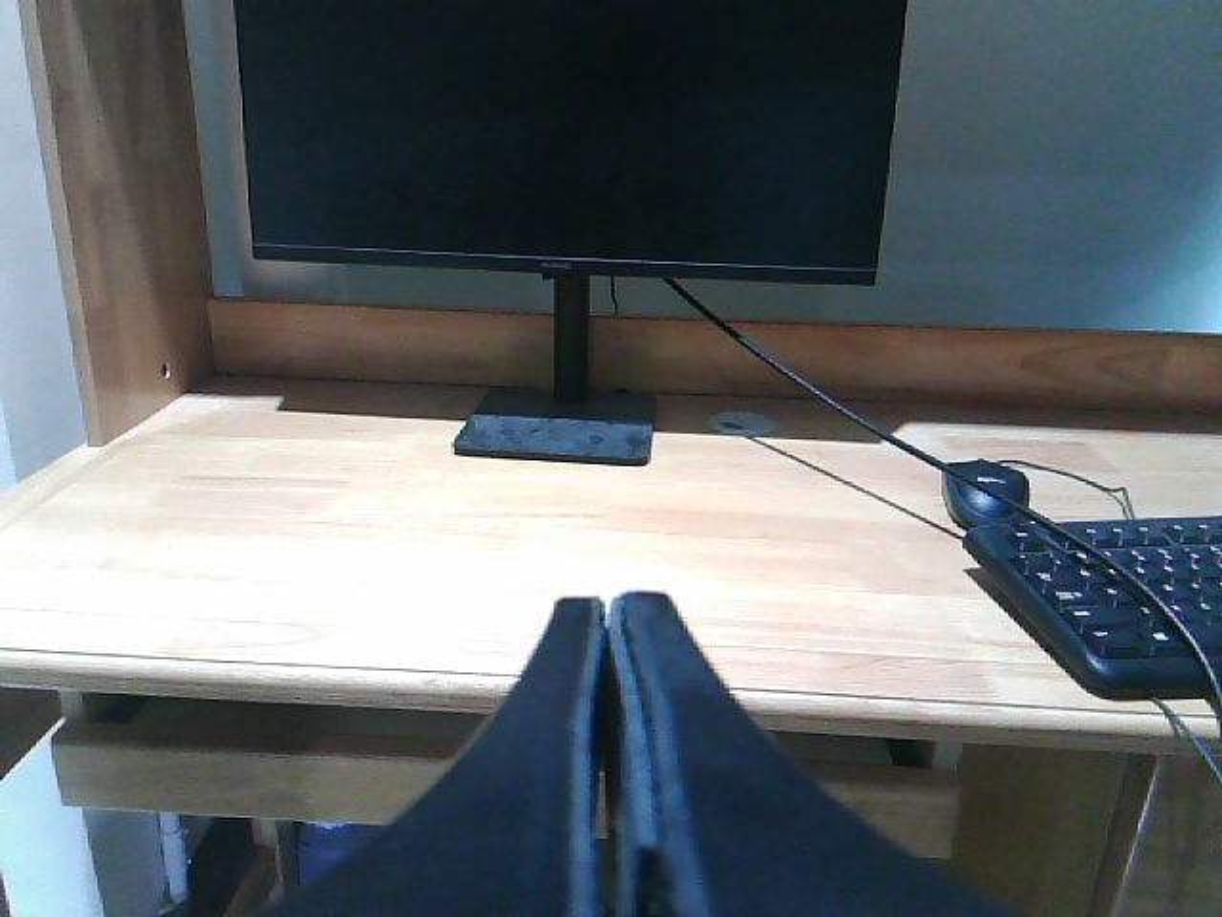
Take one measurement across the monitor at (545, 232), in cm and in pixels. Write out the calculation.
True size ≈ 53.4 cm
Endpoints: (252, 232), (881, 232)
Size in pixels = 881 - 252 = 629 px
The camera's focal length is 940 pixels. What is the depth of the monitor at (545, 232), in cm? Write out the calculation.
Depth = focal length * true size / size in pixels = 940 * 53.4 / 629 = 79.8 cm
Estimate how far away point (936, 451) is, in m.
0.865
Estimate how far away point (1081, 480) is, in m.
0.814
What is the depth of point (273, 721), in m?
0.564
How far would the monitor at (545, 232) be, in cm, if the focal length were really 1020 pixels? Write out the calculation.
Depth = focal length * true size / size in pixels = 1020 * 53.4 / 629 = 86.6 cm
